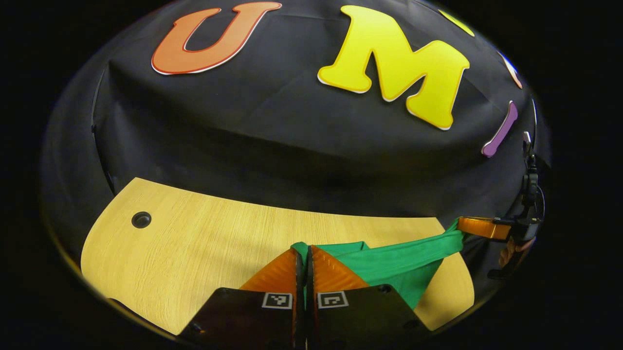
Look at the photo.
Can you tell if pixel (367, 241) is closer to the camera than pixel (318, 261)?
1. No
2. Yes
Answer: 1
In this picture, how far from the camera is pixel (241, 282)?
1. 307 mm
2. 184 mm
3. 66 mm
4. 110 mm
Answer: 2
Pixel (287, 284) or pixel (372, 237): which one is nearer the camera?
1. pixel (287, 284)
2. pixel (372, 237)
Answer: 1
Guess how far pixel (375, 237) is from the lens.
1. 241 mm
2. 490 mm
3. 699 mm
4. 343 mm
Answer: 4
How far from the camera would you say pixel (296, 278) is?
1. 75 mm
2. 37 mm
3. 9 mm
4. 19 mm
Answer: 1
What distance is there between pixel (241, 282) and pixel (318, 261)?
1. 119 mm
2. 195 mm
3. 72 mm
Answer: 2
